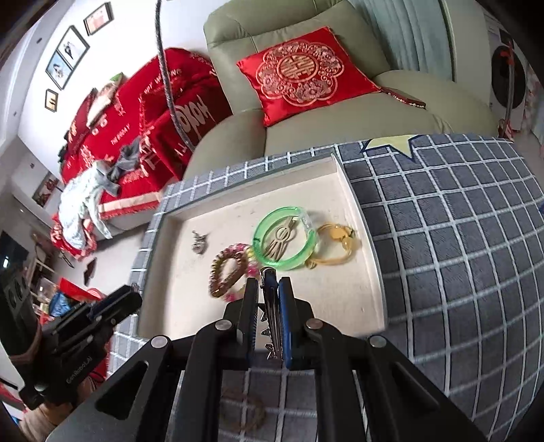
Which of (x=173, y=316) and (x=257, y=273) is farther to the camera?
(x=173, y=316)

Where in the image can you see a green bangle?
(285, 243)

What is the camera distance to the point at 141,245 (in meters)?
0.371

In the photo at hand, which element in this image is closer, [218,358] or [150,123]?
[218,358]

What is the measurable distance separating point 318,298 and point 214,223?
0.620 feet

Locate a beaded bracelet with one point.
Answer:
(228,269)

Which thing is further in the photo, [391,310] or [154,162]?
[154,162]

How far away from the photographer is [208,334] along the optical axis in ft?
0.226

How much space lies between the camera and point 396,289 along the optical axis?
16.4 centimetres

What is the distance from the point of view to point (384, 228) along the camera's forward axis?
7.87 inches

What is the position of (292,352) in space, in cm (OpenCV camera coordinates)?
(1.0, 4.3, 6.6)

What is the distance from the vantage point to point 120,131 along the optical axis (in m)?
1.221

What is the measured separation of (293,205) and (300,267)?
0.086m

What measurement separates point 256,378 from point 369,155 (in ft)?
1.031

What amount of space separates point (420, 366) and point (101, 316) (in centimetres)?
27.9

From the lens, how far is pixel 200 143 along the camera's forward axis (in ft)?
2.070

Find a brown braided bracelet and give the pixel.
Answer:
(243,413)

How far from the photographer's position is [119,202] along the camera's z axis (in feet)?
3.318

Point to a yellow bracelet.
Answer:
(335,248)

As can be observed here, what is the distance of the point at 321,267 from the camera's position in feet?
0.676

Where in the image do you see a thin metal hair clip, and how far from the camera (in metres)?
[271,306], 0.115 metres

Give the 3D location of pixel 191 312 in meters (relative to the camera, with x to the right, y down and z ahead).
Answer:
(-0.095, 0.102, 0.240)

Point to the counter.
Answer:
[459, 238]
